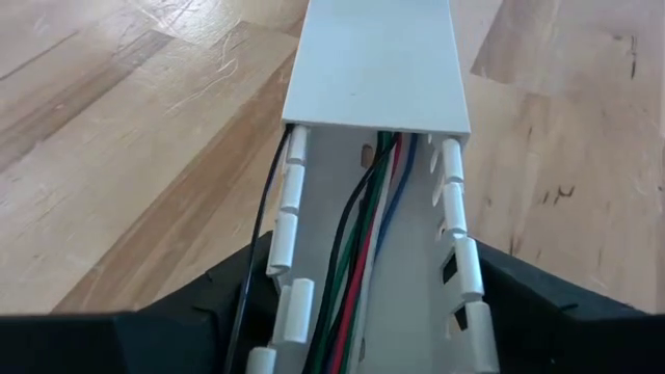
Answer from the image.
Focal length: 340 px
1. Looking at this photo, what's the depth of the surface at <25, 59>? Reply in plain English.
Measured from the camera, the surface at <25, 59> is 0.192 m away.
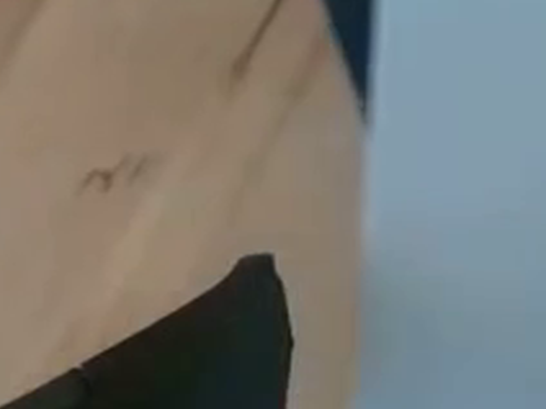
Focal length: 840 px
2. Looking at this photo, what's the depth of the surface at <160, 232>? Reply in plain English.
Measured from the camera, the surface at <160, 232> is 0.174 m away.
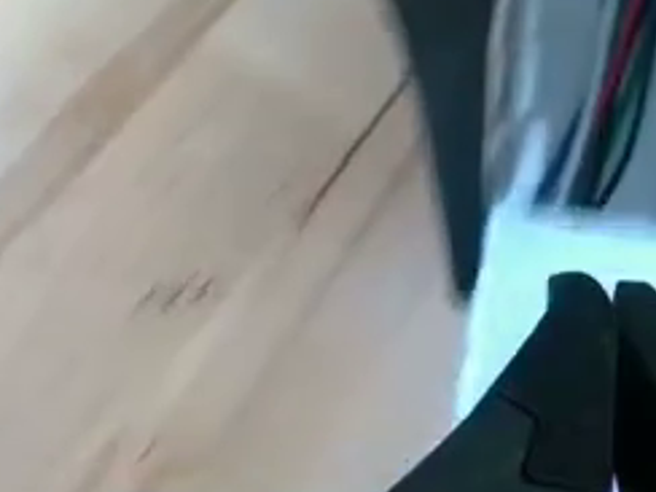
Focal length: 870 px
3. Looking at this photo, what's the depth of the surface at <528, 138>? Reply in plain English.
Measured from the camera, the surface at <528, 138> is 0.163 m away.
